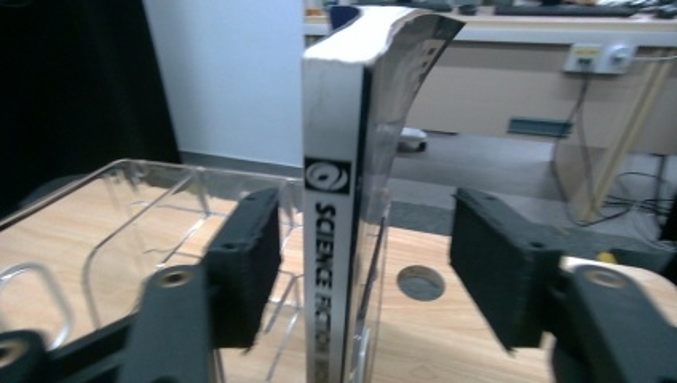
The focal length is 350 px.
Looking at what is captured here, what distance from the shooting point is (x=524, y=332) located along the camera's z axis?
0.076 meters

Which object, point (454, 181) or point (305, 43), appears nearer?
point (305, 43)

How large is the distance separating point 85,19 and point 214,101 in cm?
55.2

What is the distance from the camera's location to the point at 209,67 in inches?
61.30

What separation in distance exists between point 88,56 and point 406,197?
141.3 centimetres

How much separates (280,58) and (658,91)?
1.327 meters

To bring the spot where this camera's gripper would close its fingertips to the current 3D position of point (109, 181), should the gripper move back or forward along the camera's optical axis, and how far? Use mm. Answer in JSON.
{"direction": "forward", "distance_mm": 178}

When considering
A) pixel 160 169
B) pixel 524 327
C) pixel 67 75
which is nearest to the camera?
pixel 524 327

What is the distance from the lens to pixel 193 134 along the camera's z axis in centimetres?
179.6

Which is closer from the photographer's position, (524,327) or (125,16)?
(524,327)

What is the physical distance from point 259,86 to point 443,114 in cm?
80.2

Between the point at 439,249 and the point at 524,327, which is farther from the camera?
the point at 439,249

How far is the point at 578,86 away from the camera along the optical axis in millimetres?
1164

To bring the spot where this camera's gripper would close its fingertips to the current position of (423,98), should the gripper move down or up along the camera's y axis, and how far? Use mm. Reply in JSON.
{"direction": "up", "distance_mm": 366}

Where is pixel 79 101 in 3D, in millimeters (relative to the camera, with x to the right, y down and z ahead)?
(-1037, -361, 1381)

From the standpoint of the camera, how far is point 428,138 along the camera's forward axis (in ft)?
6.868

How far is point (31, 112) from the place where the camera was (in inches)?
49.97

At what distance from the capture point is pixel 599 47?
1.073 m

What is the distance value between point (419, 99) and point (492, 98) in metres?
0.264

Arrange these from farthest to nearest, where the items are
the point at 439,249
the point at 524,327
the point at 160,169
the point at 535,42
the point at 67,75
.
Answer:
the point at 67,75 → the point at 535,42 → the point at 439,249 → the point at 160,169 → the point at 524,327

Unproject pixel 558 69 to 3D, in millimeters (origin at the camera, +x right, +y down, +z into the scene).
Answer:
(738, -408, 1154)

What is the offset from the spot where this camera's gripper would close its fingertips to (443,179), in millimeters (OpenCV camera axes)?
(505, -63, 1581)

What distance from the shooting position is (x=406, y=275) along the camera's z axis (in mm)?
372

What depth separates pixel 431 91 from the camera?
4.322ft

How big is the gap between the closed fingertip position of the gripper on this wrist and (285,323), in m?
0.248

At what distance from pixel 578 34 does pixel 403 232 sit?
106.8 centimetres

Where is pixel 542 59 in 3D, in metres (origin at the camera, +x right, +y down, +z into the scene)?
(0.683, -0.439, 1.152)
